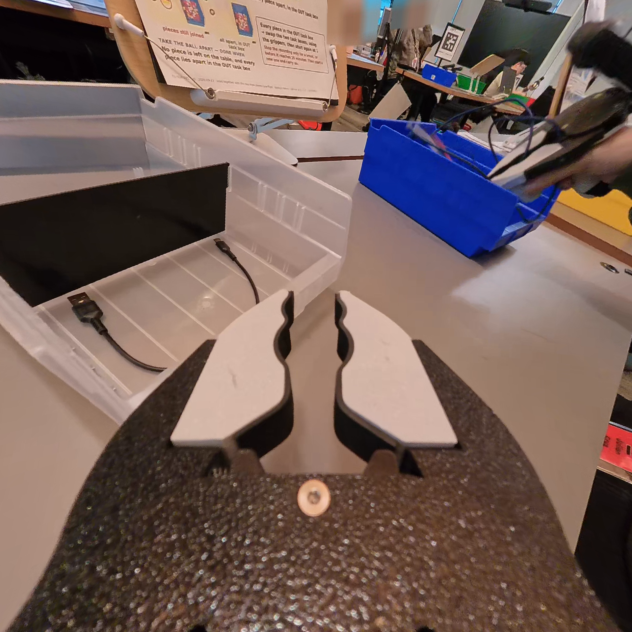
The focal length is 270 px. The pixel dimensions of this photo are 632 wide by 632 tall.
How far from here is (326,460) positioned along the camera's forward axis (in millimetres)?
179

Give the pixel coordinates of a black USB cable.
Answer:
[113,342]

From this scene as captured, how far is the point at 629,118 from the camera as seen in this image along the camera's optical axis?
6.223ft

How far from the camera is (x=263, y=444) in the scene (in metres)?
0.07

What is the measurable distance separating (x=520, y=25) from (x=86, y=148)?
7.50 metres

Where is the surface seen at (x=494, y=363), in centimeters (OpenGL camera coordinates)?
(18.6, -4.9, -27.7)

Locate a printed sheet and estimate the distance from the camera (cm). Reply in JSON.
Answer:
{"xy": [239, 44], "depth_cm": 33.2}

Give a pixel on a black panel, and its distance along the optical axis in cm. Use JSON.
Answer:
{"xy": [113, 219], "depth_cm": 20.6}

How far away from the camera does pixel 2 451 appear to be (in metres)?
0.14

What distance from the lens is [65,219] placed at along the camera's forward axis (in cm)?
18.2

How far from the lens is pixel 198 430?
0.211 ft

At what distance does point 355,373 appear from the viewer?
8.0 cm

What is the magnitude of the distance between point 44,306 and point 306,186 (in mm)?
231

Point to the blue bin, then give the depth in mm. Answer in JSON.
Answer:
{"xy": [444, 191], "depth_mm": 398}

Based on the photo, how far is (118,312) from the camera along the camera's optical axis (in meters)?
0.21

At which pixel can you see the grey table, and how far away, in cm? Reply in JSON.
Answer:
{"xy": [444, 325], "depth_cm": 29.9}

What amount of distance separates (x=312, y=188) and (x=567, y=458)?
315 millimetres

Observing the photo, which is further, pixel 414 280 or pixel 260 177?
pixel 414 280

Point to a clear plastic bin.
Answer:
(294, 219)

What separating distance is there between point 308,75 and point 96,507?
21.09 inches

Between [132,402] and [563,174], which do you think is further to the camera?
[563,174]

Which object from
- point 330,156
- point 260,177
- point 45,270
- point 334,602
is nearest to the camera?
point 334,602

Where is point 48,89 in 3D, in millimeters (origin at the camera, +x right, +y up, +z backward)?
(-233, 197, -231)
